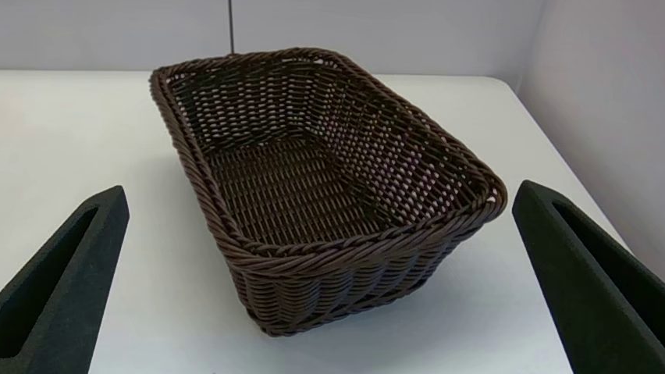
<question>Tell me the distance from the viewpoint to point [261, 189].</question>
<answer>46.9 cm</answer>
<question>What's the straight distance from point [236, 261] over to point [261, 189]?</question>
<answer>20.5 cm</answer>
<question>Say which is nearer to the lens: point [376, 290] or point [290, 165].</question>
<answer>point [376, 290]</answer>
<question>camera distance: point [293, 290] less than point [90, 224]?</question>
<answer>no</answer>
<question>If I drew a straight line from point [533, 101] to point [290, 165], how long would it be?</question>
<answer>36.9 cm</answer>
